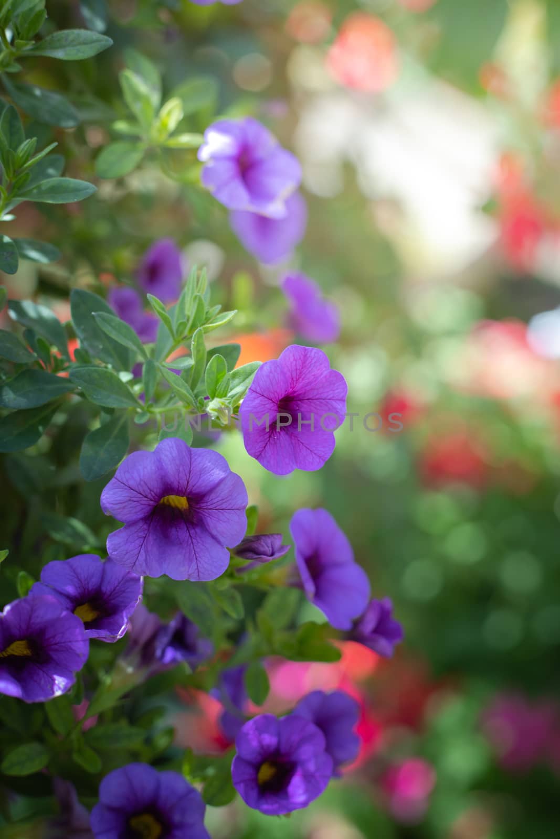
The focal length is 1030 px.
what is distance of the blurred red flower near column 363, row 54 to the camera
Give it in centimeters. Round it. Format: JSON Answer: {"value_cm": 60}
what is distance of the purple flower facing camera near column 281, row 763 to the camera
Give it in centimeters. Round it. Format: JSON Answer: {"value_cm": 24}
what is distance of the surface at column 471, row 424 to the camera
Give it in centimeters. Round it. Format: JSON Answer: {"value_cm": 68}
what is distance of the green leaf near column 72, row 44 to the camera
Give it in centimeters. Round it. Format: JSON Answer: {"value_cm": 24}
